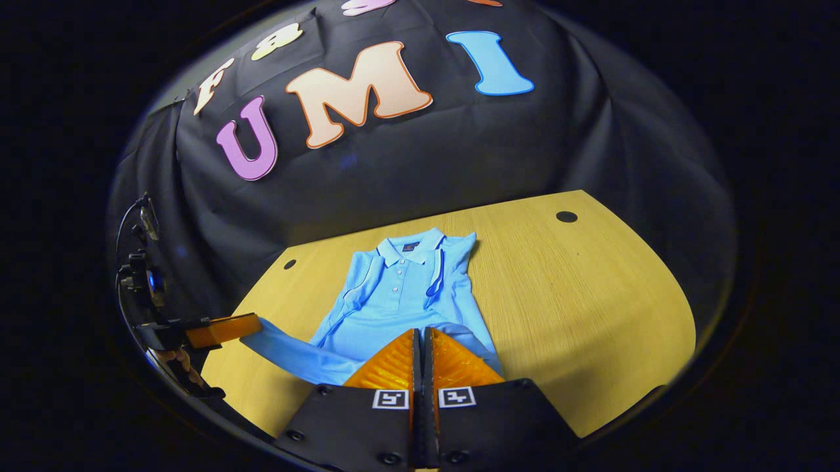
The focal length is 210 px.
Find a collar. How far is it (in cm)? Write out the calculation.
Position in the image: (430, 238)
Edges: (381, 256), (440, 243)
Size in pixels = √((440 − 381)² + (256 − 243)²) = 60 px
True size ≈ 14.1 cm
Distance from the camera = focal length × true size ÷ size in pixels = 210 × 14.1 ÷ 60 = 49.4 cm
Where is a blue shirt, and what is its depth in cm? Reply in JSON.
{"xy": [407, 290], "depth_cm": 38.2}
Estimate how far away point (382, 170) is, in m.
0.53
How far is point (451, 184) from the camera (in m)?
0.54
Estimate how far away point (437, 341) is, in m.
0.12
